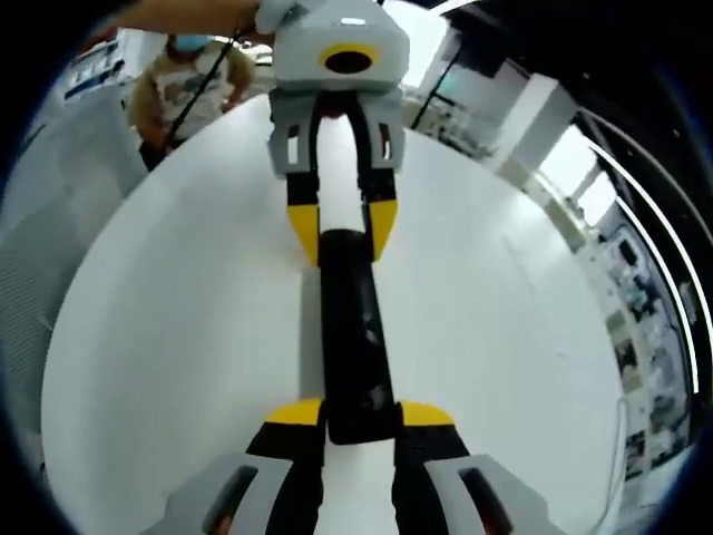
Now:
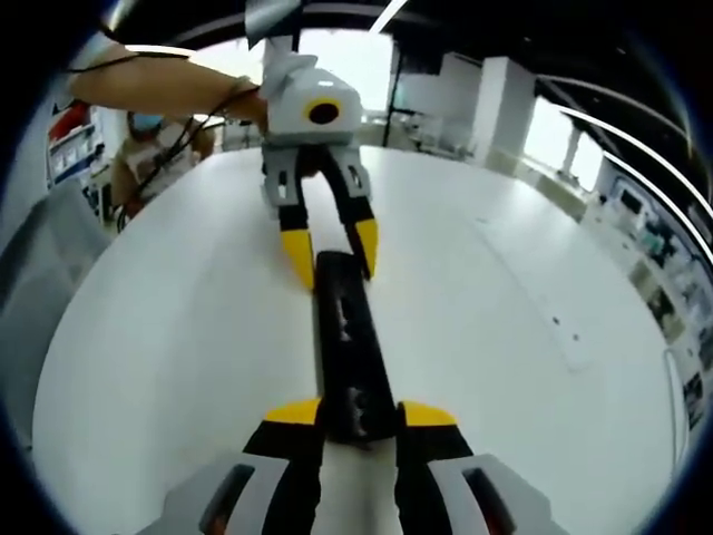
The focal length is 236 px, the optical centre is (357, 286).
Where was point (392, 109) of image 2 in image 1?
[433, 94]
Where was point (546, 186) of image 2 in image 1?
[552, 209]
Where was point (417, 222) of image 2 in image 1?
[483, 245]
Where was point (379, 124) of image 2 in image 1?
[415, 102]
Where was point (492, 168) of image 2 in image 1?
[506, 175]
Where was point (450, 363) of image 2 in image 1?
[509, 374]
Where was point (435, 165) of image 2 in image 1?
[480, 175]
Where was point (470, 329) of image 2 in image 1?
[518, 350]
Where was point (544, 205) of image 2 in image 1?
[557, 241]
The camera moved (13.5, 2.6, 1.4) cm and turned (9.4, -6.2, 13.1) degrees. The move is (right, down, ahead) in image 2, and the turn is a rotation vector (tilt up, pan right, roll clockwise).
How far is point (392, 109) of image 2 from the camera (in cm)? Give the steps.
In image 1: (433, 94)
Lens distortion: too large to triangulate
Depth ≈ 140.6 cm
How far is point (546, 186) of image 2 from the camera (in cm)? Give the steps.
In image 1: (552, 209)
Lens distortion: too large to triangulate
Depth ≈ 199.5 cm
